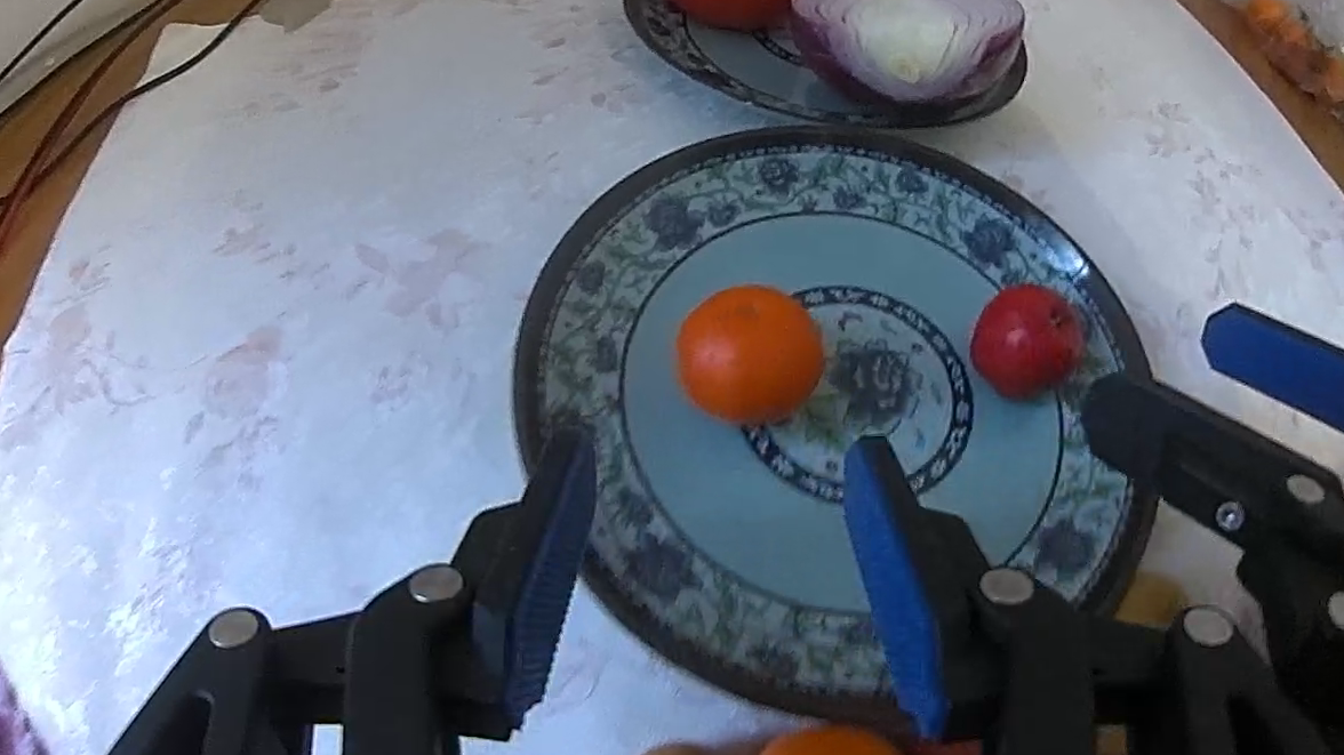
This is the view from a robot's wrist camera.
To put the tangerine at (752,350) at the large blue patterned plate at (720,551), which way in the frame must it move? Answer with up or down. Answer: Down.
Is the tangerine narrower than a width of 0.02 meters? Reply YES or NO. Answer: NO.
